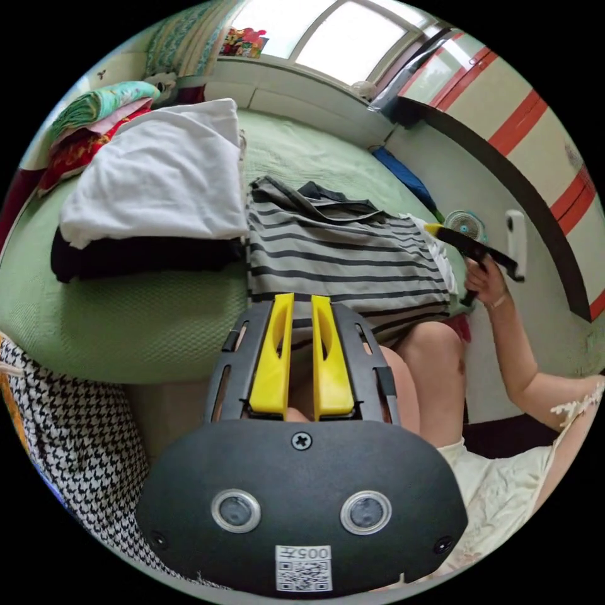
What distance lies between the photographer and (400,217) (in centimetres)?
61.9

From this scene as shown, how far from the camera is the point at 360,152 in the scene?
3.737 ft

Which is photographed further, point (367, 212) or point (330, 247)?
point (367, 212)

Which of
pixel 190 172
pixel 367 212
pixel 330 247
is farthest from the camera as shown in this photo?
pixel 367 212

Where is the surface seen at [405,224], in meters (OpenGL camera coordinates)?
(0.388, 0.312, -0.571)

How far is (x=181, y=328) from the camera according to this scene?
21.7 cm

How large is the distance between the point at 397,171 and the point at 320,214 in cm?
152.4

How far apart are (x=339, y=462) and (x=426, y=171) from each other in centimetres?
203.3

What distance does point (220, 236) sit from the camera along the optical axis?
0.209 metres

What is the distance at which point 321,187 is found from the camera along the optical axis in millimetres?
451

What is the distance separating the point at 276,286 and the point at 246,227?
9.2cm

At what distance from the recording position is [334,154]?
770 mm

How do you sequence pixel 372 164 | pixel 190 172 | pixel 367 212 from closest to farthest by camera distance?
pixel 190 172
pixel 367 212
pixel 372 164

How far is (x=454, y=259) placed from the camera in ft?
2.617

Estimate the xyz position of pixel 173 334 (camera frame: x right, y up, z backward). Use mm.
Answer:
(-186, -41, -211)

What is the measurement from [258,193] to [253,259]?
0.185 metres

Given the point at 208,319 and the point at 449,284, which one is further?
the point at 449,284

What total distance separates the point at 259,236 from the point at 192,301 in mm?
152

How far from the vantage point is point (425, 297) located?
415 mm

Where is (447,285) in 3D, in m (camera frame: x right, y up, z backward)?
(0.528, 0.076, -0.522)

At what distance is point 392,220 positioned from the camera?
1.829ft

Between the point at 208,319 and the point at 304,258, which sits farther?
the point at 304,258

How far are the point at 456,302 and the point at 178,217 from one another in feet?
3.275
